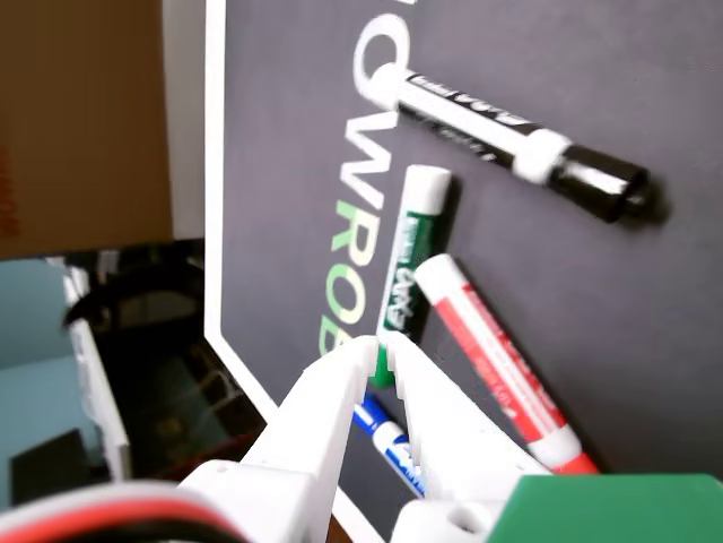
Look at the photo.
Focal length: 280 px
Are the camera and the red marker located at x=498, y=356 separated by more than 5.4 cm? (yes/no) yes
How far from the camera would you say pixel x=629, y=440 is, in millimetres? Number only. 99
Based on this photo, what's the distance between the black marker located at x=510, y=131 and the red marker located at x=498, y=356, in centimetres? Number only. 8.7
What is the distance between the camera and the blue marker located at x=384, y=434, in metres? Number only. 0.172
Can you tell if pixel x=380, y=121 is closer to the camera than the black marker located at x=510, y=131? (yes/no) no
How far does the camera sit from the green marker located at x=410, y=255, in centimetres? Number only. 13.7
